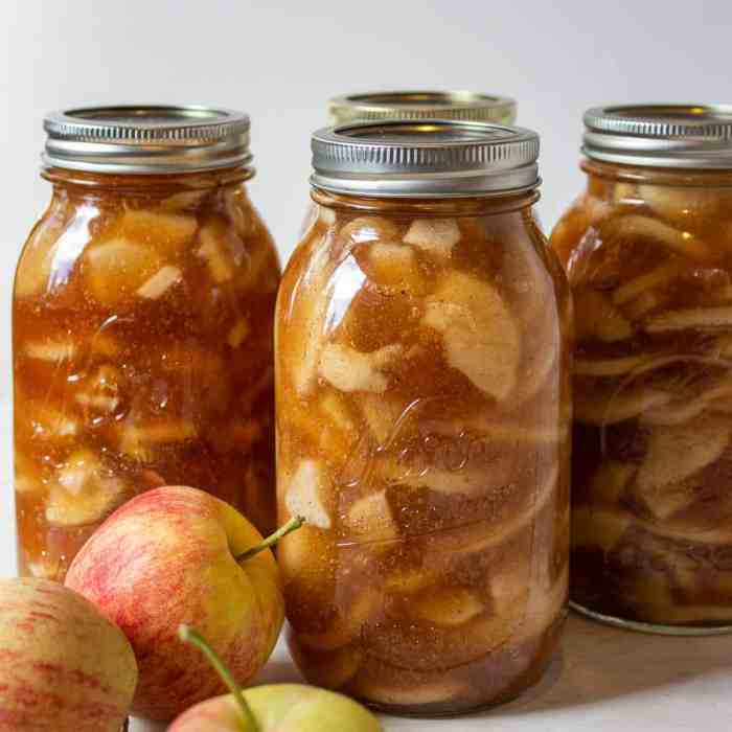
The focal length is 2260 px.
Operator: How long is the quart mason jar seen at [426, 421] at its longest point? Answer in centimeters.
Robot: about 18.9 cm
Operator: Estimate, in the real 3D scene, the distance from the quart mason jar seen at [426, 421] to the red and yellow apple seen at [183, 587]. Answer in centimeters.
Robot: about 9.2 cm
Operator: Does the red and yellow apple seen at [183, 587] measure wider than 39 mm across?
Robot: yes
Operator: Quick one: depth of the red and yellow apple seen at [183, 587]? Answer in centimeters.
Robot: about 70.9 cm
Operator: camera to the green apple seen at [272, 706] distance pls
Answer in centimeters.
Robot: about 65.3 cm
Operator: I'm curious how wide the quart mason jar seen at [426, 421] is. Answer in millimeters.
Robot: about 92 mm
